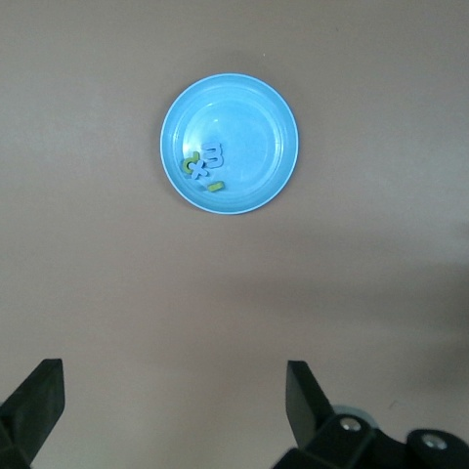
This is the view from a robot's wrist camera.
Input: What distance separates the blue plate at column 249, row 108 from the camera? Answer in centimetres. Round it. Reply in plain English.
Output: I'd say 56cm.
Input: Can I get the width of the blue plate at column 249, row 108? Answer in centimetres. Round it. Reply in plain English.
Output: My estimate is 20cm.
